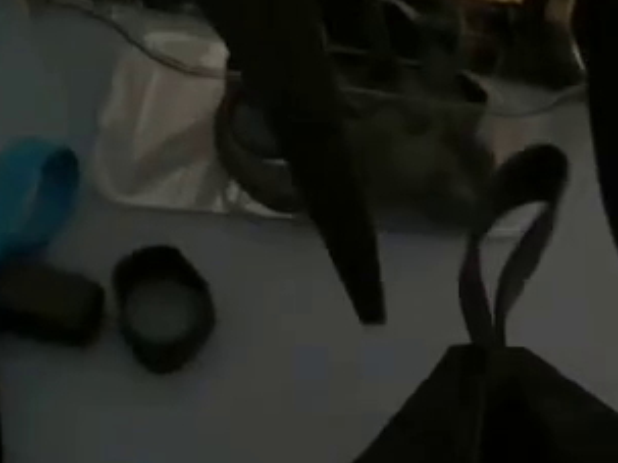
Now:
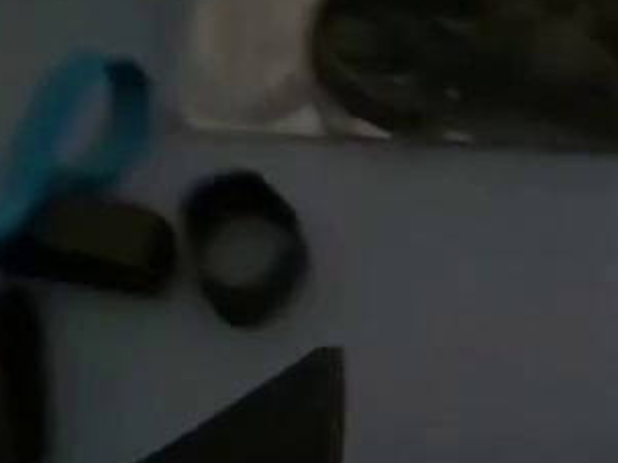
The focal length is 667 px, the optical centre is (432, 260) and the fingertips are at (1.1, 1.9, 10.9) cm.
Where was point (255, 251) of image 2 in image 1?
[172, 312]
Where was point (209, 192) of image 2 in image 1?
[135, 263]
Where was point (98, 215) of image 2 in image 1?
[47, 283]
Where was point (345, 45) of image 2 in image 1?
[244, 136]
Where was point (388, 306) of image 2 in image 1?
[278, 358]
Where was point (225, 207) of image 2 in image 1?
[145, 273]
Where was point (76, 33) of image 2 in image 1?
[7, 112]
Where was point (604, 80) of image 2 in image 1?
[450, 179]
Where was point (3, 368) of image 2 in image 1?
out of view
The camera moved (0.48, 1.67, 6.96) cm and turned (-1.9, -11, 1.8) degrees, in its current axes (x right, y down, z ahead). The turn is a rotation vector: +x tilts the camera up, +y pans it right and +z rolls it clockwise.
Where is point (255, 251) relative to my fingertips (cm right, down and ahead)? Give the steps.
In image 1: (172, 312)
Lens distortion: small
Without the rotation = (172, 312) rotated by (1.9, 11, -1.8) degrees = (312, 293)
Disparity in x = 312 − 255 = 57 px
Pixels from centre = 312 − 432 = -120 px
Depth = (focal length × move right − pixels from centre × move ahead) ÷ disparity = (667 × 0.48 − (-120) × 6.96) ÷ 57 = (320.16 − (-835.2)) ÷ 57 = 1155.36 ÷ 57 = 20.3 cm
Right of the camera = (x − centre x) × depth ÷ focal length = (255 − 432) × 20.3 ÷ 667 = -5.4 cm
Down from the camera = (y − centre y) × depth ÷ focal length = (251 − 260) × 20.3 ÷ 667 = -0.3 cm
Offset = (right, down, depth) − fingertips = (-5.4, -0.3, 20.3) − (1.1, 1.9, 10.9) = (-6.5, -2.2, 9.4) cm
Between the fingers? no
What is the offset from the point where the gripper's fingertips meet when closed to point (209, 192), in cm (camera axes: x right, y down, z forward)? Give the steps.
In image 1: (135, 263)
Lens distortion: small
Without the rotation = (135, 263) rotated by (1.9, 11, -1.8) degrees = (278, 248)
Disparity in x = 278 − 209 = 69 px
Pixels from centre = 278 − 432 = -154 px
Depth = (focal length × move right − pixels from centre × move ahead) ÷ disparity = (667 × 0.48 − (-154) × 6.96) ÷ 69 = (320.16 − (-1071.84)) ÷ 69 = 1392 ÷ 69 = 20.2 cm
Right of the camera = (x − centre x) × depth ÷ focal length = (209 − 432) × 20.2 ÷ 667 = -6.8 cm
Down from the camera = (y − centre y) × depth ÷ focal length = (192 − 260) × 20.2 ÷ 667 = -2.1 cm
Offset = (right, down, depth) − fingertips = (-6.8, -2.1, 20.2) − (1.1, 1.9, 10.9) = (-7.9, -4.0, 9.3) cm
Between the fingers? no
